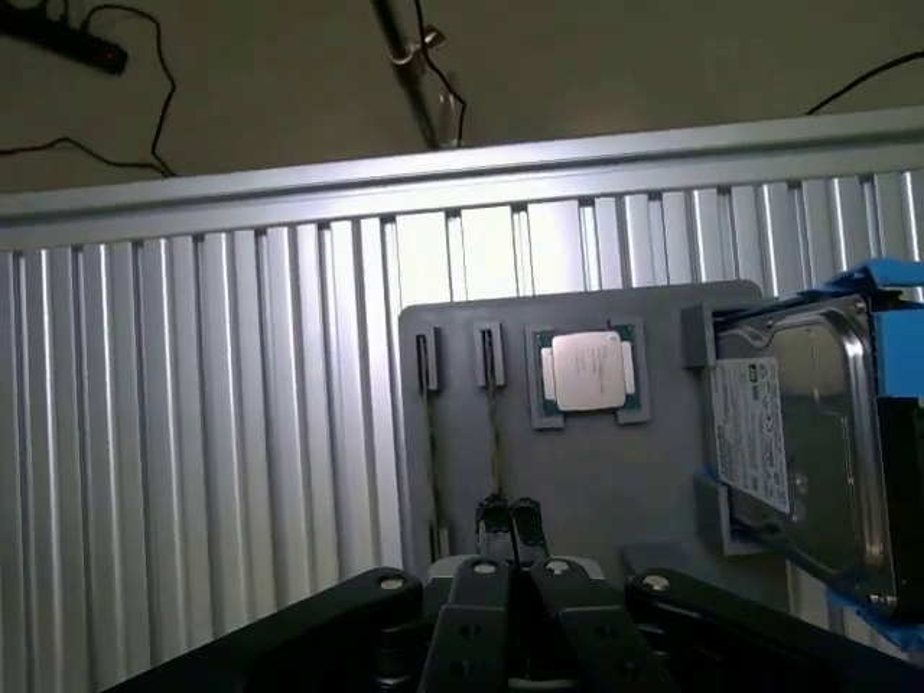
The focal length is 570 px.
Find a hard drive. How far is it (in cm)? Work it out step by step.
Location: (816, 454)
Endpoints: (813, 301), (823, 580)
Span in the image = sqrt((823 - 813)^2 + (580 - 301)^2) = 279 px
Actual span: about 9.7 cm
Distance from the camera = focal length * actual span / span in the image = 570 * 9.7 / 279 = 19.8 cm
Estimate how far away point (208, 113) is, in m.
1.248
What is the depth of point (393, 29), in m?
0.478
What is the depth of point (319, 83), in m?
1.232
